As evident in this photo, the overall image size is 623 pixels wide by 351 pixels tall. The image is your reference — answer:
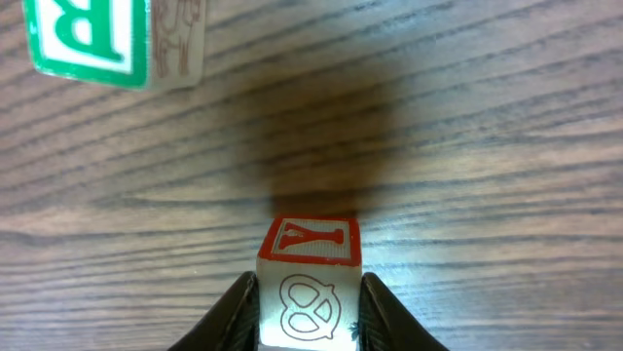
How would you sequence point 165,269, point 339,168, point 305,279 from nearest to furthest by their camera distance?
point 305,279 → point 339,168 → point 165,269

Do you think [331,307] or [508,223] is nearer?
[331,307]

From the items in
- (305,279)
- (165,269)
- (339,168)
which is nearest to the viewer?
(305,279)

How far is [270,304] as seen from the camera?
88mm

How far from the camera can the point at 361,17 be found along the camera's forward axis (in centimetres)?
9.2

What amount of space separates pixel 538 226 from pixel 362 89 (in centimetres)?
7.6

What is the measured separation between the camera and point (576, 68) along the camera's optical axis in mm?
91

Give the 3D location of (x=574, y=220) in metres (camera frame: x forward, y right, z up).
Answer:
(0.105, 0.089, -0.016)

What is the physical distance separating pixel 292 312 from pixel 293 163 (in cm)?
4.7

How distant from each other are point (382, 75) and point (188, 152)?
70 mm

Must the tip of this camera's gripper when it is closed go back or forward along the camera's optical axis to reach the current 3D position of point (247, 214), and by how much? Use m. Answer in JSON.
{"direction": "forward", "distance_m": 0.022}

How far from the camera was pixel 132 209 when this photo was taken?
121 mm

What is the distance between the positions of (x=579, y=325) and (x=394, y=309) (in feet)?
0.32

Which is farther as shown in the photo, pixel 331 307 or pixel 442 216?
pixel 442 216

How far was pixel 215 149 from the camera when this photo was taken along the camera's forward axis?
4.33 inches

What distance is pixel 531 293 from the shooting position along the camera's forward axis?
11.5cm

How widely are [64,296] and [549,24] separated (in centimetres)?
20.7

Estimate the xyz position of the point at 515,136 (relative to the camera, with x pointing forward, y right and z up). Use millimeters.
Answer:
(98, 65, 12)

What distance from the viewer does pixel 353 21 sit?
93 millimetres

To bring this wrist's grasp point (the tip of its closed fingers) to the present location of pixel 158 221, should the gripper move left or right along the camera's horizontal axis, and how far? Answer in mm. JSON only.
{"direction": "left", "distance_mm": 58}

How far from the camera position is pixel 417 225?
0.11m

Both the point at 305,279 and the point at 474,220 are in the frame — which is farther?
the point at 474,220

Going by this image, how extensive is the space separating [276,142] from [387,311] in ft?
0.20

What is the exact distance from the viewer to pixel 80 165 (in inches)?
4.62

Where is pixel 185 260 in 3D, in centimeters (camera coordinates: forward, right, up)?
(12.6, -4.9, -3.5)

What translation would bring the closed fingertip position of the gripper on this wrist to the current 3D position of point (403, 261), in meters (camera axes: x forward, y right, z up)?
(0.021, 0.035, 0.003)

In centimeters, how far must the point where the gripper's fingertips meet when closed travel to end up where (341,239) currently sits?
1.8
